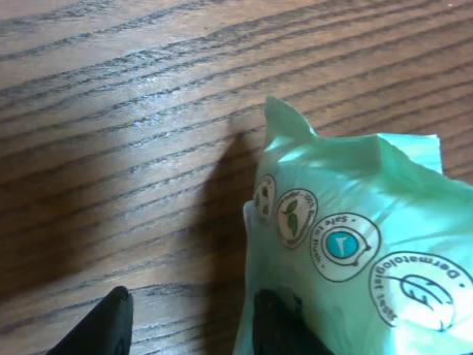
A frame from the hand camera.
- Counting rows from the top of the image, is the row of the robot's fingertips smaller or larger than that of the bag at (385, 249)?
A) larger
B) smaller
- A) larger
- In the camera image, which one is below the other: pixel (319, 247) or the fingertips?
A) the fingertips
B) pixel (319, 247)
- A) the fingertips
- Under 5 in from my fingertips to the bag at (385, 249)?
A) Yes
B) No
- A) Yes
